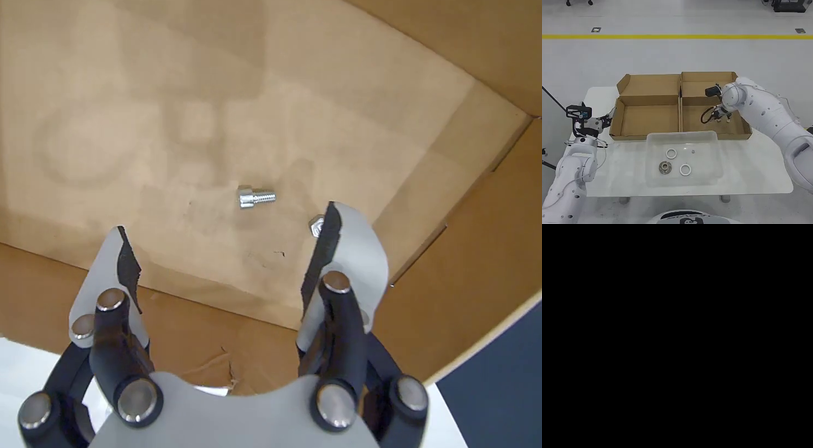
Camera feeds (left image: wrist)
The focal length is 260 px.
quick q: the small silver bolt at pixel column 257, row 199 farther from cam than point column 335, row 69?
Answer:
yes
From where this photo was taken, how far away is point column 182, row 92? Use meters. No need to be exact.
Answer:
0.13 meters or so.
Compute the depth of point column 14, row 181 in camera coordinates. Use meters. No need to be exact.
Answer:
It's about 0.14 meters away.
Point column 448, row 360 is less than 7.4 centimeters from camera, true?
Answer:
no
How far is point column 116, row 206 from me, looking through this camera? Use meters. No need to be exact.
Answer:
Approximately 0.15 meters.
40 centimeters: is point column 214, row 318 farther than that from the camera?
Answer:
no
